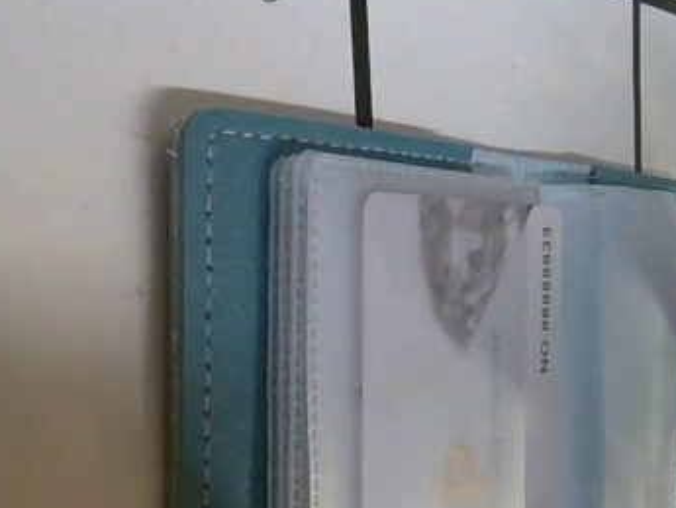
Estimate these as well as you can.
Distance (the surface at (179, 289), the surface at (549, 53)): 11 cm
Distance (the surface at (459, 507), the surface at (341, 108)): 6 cm
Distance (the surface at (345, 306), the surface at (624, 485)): 10 cm
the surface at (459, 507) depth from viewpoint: 12 cm
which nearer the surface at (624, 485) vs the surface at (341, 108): The surface at (341, 108)
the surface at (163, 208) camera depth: 9 cm
